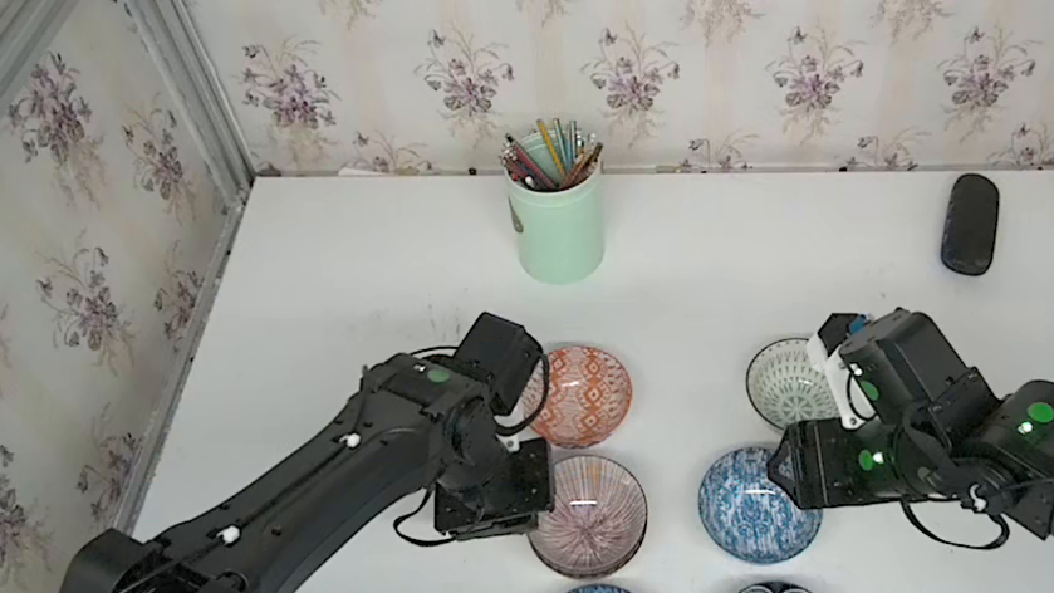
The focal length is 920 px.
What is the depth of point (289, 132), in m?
1.218
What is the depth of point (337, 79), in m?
1.160
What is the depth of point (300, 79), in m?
1.165
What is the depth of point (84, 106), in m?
0.942
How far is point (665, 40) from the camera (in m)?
1.135
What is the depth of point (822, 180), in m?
1.260
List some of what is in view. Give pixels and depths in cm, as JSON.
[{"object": "pink striped bowl", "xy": [593, 528], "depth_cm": 89.1}, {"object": "black oblong case", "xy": [969, 217], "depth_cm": 118.3}, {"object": "colourful straws bundle", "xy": [570, 153], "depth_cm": 106.4}, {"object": "red patterned bowl", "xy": [591, 397], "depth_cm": 99.5}]
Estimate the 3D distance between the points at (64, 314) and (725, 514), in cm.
68.5
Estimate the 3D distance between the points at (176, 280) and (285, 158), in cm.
22.2
